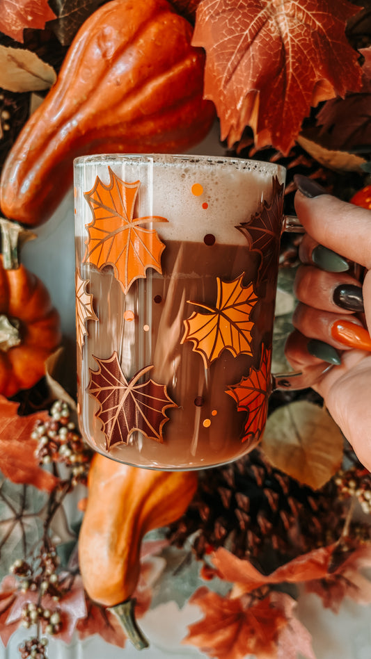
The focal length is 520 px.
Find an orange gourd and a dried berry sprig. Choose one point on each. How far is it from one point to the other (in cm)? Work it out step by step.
Orange gourd: at (126, 528), depth ≈ 26.1 cm
Dried berry sprig: at (62, 443), depth ≈ 27.5 cm
Difference in the image plane ≈ 5.4 cm
Depth difference = 27.5 − 26.1 = 1.4 cm
Total distance = √(difference in the image plane² + depth difference²) = √(5.4² + 1.4²) = 5.6 cm
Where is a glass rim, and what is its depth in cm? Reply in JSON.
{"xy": [184, 159], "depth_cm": 17.9}
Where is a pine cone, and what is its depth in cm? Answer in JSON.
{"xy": [258, 513], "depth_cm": 28.7}
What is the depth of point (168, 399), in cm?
19.6
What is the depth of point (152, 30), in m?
0.226
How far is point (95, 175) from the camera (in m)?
0.192
